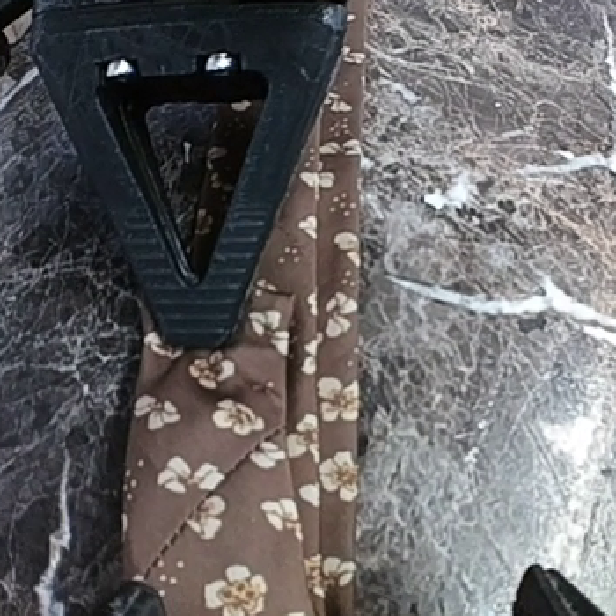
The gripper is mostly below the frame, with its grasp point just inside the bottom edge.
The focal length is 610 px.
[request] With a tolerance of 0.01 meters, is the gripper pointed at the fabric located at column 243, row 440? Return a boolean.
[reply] false
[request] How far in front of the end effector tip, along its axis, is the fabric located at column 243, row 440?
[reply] 0.03 meters
